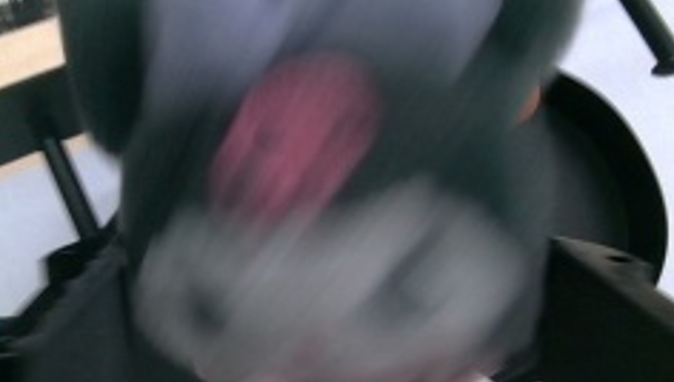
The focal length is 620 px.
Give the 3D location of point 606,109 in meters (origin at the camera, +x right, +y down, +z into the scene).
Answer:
(0.134, -0.040, 0.330)

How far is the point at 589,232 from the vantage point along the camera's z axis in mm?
336

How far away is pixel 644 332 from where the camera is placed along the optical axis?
0.261 feet

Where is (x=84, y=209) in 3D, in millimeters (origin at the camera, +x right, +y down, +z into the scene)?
(-55, 4, 130)

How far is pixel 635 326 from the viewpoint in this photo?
81mm

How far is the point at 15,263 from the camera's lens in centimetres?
28.2

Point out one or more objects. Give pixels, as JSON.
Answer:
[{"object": "soft toy", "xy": [327, 257]}]

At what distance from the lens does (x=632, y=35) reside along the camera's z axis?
37.8 centimetres

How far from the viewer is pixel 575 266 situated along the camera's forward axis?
0.09 metres

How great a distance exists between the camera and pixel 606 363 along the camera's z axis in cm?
8.7

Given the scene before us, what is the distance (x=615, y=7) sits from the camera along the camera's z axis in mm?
382
